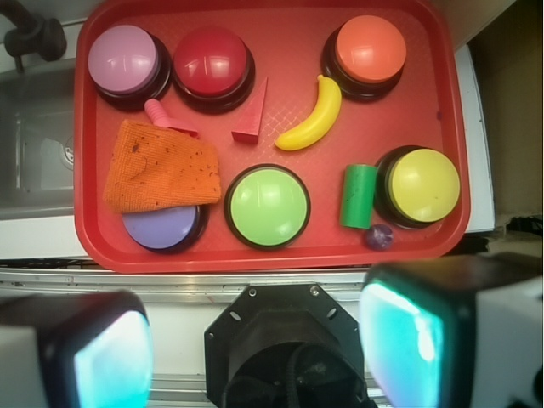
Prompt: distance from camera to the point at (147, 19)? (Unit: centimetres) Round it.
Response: 30 centimetres.

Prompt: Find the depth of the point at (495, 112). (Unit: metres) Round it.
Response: 0.30 metres.

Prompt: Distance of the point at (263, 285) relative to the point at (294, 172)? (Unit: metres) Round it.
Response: 0.12 metres.

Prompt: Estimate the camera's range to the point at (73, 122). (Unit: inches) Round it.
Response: 11 inches.

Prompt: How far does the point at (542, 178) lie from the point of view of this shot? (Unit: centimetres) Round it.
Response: 25 centimetres.

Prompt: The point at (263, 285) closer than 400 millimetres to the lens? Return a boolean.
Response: True

